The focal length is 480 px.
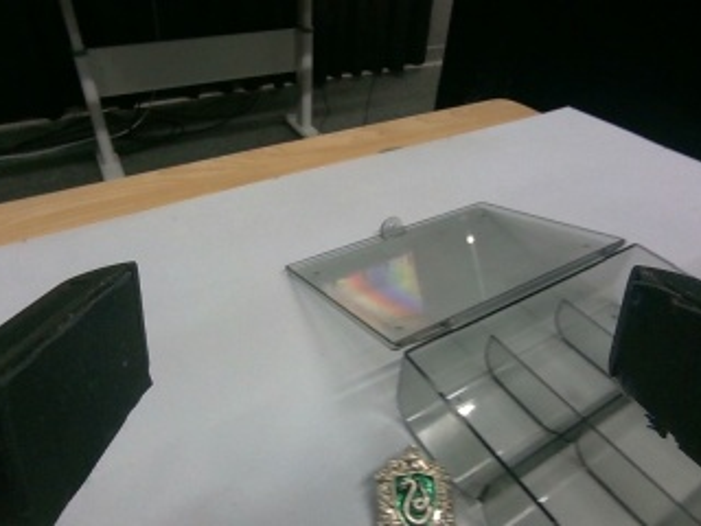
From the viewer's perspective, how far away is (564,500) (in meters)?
0.214

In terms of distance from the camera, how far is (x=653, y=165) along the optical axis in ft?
1.621

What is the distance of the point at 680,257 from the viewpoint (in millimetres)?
369

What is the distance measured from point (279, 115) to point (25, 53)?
0.974 m

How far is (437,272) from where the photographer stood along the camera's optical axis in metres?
0.328

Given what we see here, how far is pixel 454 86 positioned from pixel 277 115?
0.876 meters

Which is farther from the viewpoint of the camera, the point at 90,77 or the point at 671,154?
the point at 90,77

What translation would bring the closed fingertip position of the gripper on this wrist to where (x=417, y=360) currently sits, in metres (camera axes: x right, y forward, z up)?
(0.026, 0.113, -0.039)

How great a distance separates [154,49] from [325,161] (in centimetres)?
131.5

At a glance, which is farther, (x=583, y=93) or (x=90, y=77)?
(x=90, y=77)

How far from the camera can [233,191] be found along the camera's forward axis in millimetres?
398

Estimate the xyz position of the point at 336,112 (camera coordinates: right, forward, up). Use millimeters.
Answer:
(-66, 2129, 672)

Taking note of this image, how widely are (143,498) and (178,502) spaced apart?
16mm

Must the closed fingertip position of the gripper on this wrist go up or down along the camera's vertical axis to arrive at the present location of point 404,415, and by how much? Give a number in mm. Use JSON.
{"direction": "down", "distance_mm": 68}

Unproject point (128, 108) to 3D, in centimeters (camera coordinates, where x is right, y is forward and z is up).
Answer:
(-93.0, 194.8, 64.6)

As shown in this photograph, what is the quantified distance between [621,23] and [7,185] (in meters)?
1.764

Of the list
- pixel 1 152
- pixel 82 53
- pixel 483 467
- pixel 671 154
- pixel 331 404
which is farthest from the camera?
pixel 1 152

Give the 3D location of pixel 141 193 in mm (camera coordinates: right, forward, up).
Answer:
(-189, 422, 62)

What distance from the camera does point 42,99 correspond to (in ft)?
5.969

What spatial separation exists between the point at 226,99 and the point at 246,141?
442mm

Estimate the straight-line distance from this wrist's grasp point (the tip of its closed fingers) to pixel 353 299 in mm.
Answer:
187

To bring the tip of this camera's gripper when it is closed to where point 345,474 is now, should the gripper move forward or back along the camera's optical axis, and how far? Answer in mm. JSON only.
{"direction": "forward", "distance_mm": 103}

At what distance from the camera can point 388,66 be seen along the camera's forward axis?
255.5 cm

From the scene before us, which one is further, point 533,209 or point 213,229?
point 533,209

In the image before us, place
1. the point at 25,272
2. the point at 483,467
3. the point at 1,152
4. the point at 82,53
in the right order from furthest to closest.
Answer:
the point at 1,152, the point at 82,53, the point at 25,272, the point at 483,467

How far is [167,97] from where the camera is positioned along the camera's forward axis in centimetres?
203.5

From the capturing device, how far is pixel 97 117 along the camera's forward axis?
4.906 ft
